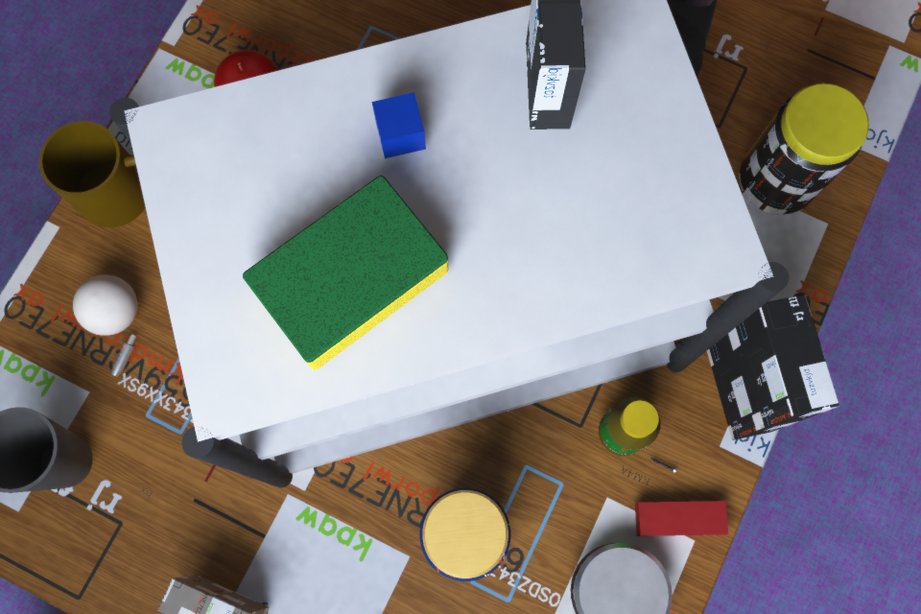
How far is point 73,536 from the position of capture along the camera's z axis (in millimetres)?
866

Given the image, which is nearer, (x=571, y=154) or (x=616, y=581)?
(x=571, y=154)

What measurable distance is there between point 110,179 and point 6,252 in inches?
41.50

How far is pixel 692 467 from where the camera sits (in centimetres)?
88.2

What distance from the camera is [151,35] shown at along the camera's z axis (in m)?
1.88

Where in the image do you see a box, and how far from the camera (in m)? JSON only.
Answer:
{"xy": [772, 369], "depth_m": 0.747}

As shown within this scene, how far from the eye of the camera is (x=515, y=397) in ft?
2.90

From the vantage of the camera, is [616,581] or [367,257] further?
[616,581]

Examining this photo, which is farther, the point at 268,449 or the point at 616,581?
the point at 616,581

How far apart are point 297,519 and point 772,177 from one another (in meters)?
0.54

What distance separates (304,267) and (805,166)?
0.47 metres

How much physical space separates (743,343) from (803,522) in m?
0.98

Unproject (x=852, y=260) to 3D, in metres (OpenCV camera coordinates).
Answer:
(0.727, -0.086, 1.769)

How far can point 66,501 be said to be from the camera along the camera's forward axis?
87.4 centimetres

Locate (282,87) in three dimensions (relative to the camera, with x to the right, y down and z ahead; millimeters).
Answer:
(-123, -151, 658)

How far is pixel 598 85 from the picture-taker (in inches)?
25.93

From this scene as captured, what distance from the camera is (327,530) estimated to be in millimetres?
868

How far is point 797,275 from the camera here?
0.93m
